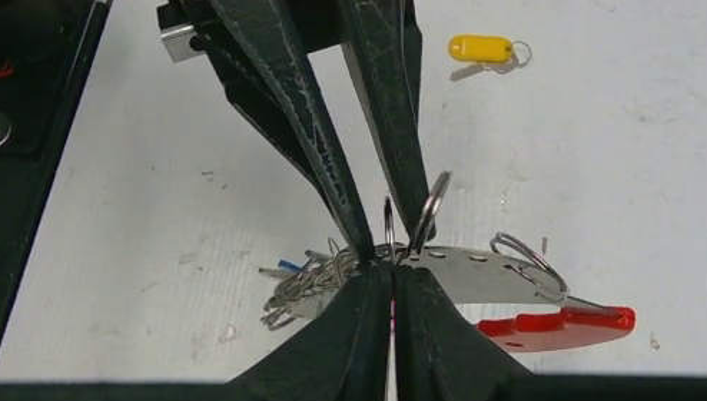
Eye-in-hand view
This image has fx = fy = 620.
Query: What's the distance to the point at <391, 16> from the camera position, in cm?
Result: roughly 13.5 cm
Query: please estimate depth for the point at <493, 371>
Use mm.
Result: roughly 81 mm
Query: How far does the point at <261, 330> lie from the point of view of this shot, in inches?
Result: roughly 16.0 in
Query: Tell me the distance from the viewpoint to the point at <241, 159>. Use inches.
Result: roughly 17.7 in
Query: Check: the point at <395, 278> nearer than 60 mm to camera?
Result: no
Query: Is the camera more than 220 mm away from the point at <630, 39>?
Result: yes
